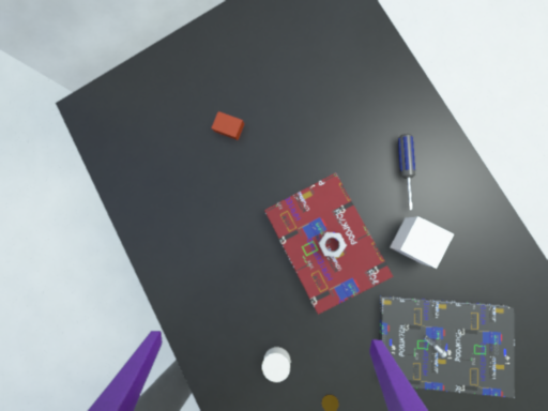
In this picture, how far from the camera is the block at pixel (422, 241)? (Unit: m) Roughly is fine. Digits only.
0.39
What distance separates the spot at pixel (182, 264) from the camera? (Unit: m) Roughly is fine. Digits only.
0.47
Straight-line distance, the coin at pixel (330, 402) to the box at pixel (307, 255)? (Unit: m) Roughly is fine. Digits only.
0.22
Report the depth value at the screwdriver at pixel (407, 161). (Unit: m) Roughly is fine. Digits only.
0.43
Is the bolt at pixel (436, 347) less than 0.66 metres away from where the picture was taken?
yes
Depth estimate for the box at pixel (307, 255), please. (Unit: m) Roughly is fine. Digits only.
0.43
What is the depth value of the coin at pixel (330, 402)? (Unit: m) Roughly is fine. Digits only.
0.43
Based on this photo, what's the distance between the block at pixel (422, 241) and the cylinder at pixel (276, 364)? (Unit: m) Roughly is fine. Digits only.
0.26
